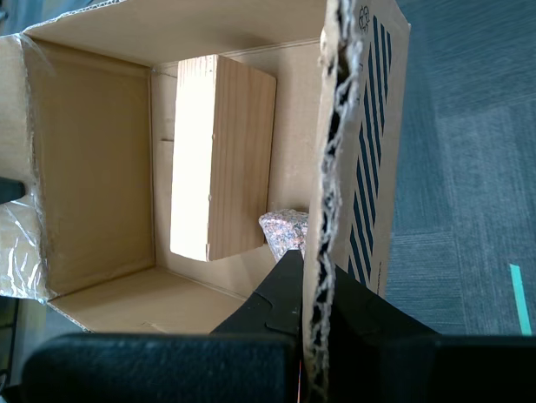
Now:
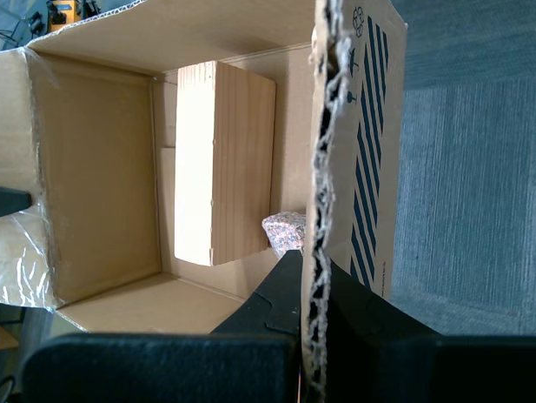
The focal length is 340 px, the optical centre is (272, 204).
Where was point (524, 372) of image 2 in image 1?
on the gripper
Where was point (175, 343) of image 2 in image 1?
on the gripper
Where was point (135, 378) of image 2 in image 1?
on the gripper
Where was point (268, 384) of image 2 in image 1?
on the gripper
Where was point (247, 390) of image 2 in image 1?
on the gripper
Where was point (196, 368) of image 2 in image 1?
on the gripper
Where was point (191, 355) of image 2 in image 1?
on the gripper
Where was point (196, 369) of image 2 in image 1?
on the gripper
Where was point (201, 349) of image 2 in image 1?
on the gripper
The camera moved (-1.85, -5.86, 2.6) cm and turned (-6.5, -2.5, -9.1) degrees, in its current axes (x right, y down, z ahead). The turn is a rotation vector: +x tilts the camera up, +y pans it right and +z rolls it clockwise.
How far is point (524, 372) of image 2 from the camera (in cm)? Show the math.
Match in image 1: it moves with the camera, so can't triangulate
Depth ≈ 3.6 cm
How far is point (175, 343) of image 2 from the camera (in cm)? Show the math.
Match in image 1: it moves with the camera, so can't triangulate
Depth ≈ 3.5 cm
